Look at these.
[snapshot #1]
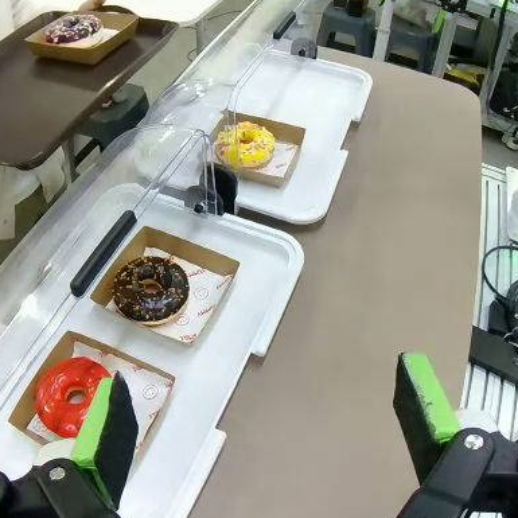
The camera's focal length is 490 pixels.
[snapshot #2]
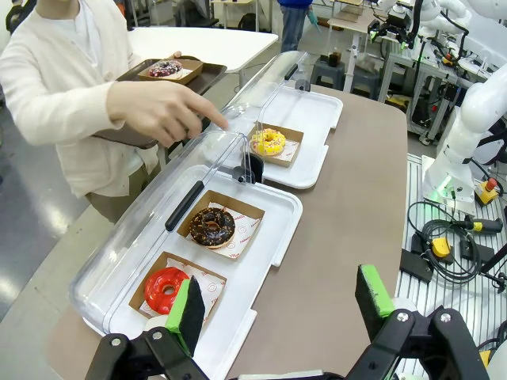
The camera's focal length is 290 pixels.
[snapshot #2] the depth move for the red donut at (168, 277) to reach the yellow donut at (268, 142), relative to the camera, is farther
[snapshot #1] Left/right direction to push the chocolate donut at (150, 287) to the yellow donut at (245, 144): right.
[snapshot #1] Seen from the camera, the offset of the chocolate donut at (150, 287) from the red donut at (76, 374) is 7.1 cm right, 8.7 cm up and 8.6 cm forward.
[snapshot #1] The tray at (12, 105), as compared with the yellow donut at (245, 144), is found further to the left in the image.
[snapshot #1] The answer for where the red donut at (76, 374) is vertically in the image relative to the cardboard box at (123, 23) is down.
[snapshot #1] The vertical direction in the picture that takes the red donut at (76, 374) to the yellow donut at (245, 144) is up.
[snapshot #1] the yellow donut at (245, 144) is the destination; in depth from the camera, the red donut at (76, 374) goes farther
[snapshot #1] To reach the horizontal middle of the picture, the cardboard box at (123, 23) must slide right.
